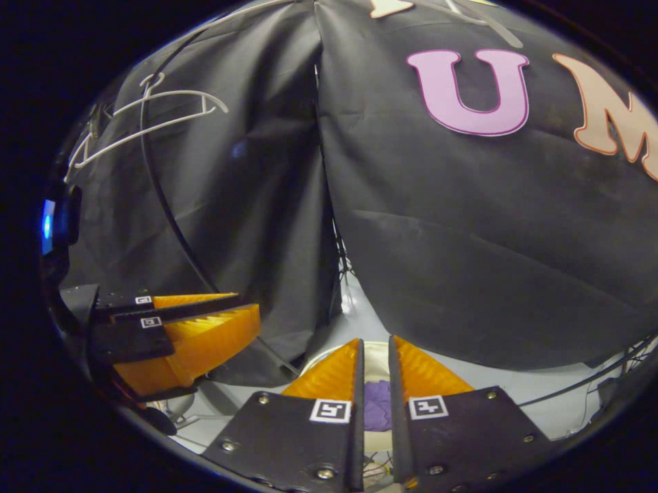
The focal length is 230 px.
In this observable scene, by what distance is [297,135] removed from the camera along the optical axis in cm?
60.7

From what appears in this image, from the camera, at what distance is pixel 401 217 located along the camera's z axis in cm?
59.4

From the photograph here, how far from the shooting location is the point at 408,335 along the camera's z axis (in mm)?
818

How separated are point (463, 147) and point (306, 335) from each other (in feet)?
3.282

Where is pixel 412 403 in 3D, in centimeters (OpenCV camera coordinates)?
(2.6, 6.3, 5.4)

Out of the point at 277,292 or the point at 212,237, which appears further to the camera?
the point at 277,292

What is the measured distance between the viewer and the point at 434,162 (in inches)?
18.01

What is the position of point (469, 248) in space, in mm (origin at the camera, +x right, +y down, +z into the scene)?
(361, 3, 480)

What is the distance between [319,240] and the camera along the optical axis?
0.761 metres

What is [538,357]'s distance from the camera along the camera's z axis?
39.5 cm

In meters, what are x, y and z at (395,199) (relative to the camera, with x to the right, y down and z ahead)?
(0.185, -0.152, 0.584)

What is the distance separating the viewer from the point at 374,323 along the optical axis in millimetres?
931

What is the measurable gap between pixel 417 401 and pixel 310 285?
2.512 ft

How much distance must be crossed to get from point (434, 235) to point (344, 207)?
323 mm

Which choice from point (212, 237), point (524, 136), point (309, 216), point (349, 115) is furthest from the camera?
point (309, 216)

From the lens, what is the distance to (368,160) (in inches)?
23.11

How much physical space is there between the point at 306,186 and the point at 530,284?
760 millimetres

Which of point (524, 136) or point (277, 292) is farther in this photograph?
point (277, 292)

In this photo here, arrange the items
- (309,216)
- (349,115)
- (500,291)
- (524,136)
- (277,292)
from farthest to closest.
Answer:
(277,292) > (309,216) > (349,115) > (500,291) > (524,136)

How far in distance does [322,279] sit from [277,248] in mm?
227

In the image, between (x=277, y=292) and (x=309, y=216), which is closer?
(x=309, y=216)

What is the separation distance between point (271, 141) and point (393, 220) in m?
0.454

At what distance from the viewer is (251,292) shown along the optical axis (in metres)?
0.763
